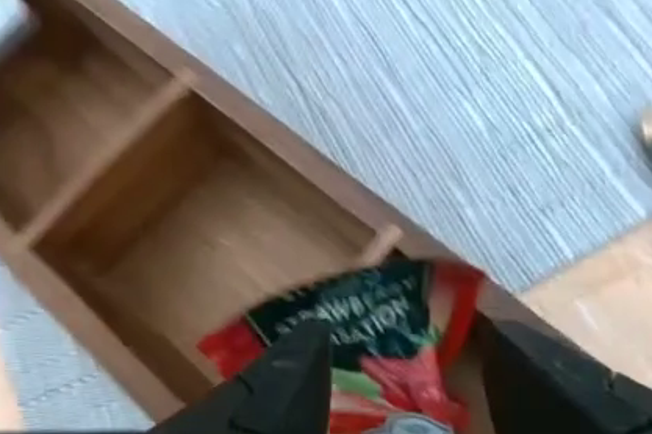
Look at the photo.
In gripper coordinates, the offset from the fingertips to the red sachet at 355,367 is 0.4in left, 0.4in down and 0.1in forward.
